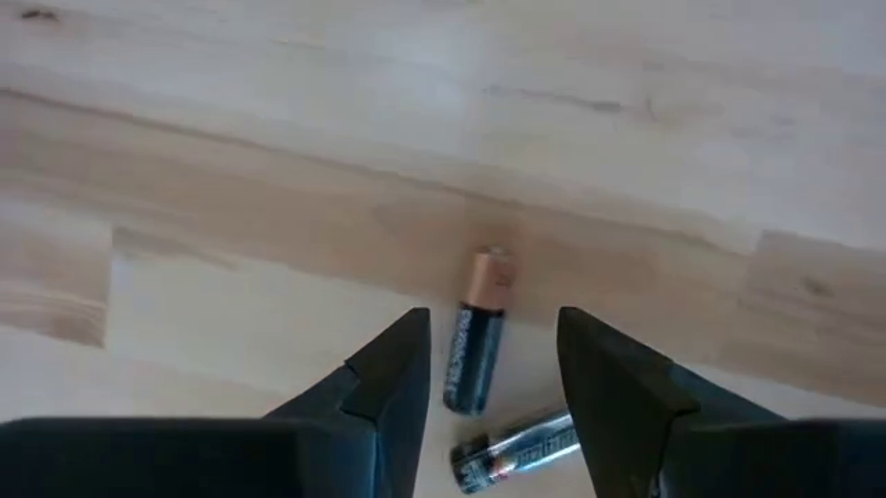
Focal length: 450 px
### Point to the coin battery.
Not in this picture.

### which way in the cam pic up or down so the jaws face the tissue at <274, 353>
Not visible.

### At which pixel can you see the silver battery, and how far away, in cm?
<514, 451>, 13.5 centimeters

